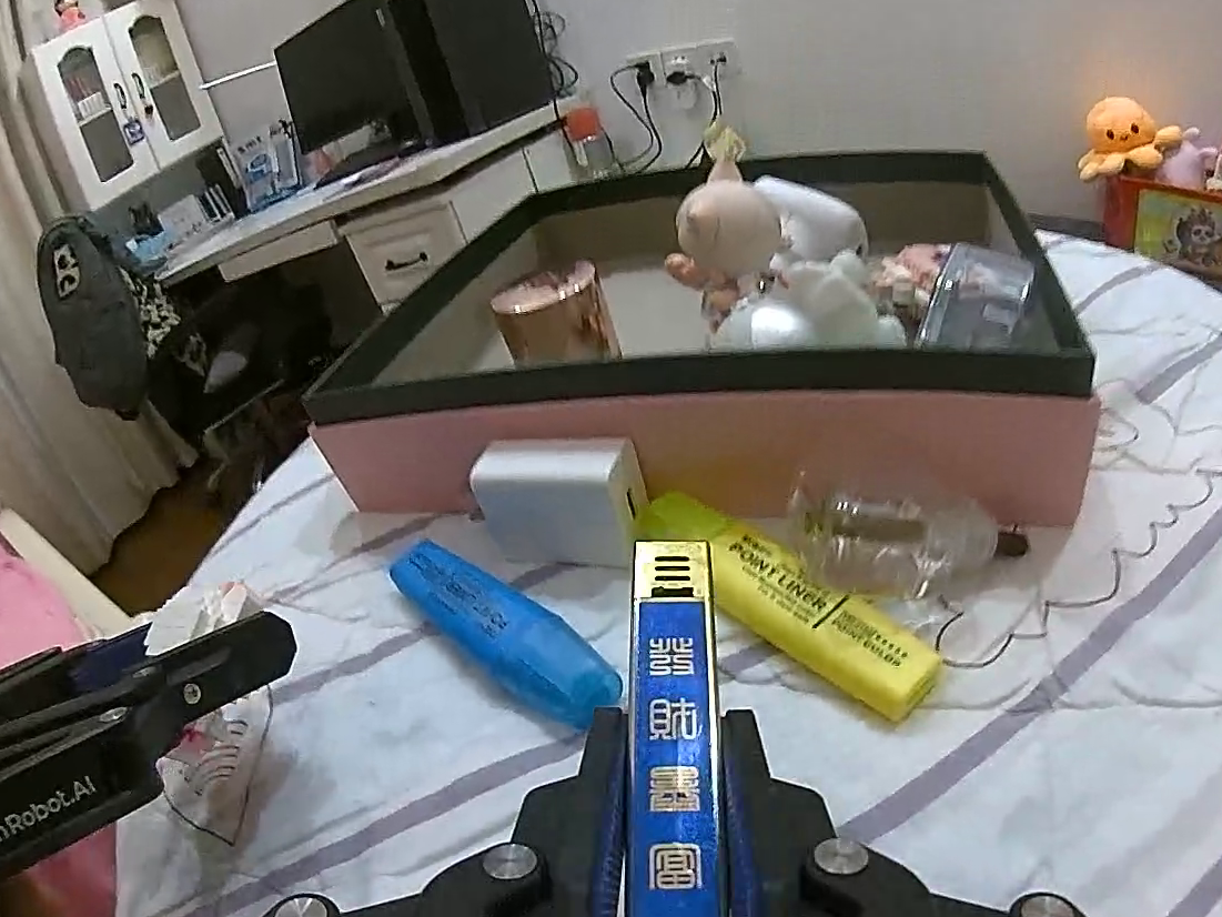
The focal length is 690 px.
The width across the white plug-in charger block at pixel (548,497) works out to 5 cm.
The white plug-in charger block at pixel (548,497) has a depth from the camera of 20 cm.
